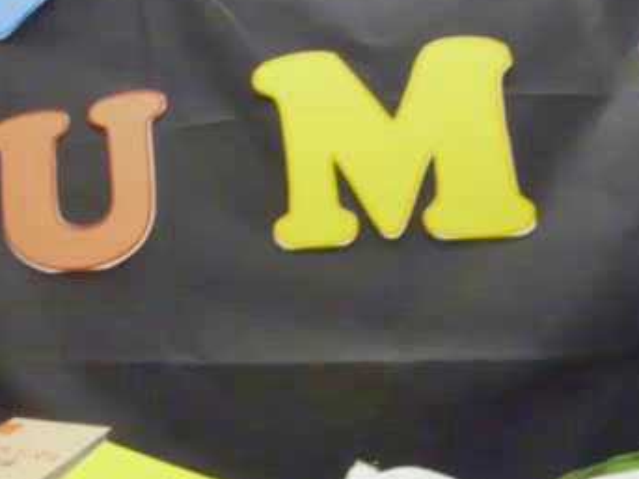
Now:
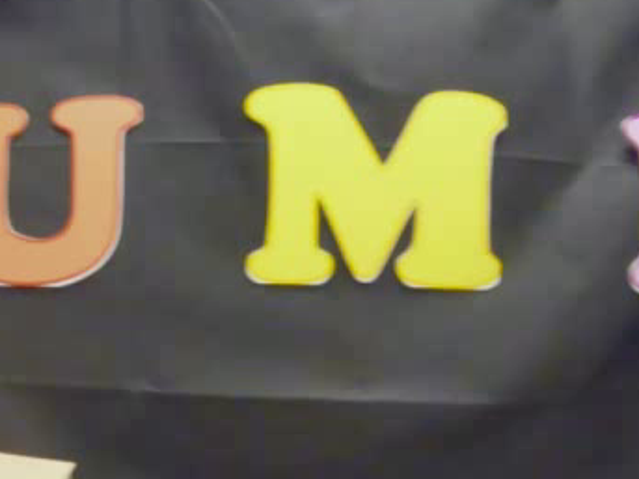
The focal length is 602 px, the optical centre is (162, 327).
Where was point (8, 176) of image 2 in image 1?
[56, 173]
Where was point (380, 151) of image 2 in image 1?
[388, 106]
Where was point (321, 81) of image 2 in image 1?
[320, 48]
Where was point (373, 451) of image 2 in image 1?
[421, 413]
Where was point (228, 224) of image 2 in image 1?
[253, 194]
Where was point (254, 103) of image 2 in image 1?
[261, 78]
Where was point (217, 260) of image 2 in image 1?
[246, 229]
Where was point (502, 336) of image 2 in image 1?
[549, 284]
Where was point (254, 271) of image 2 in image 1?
[282, 237]
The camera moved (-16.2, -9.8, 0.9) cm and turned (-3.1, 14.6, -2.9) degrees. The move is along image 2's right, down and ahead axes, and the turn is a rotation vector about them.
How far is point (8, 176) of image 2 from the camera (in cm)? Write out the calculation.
In image 1: (56, 173)
Lens distortion: too large to triangulate
Estimated depth ≈ 87.8 cm
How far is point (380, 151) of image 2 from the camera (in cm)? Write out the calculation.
In image 1: (388, 106)
Lens distortion: too large to triangulate
Estimated depth ≈ 75.5 cm
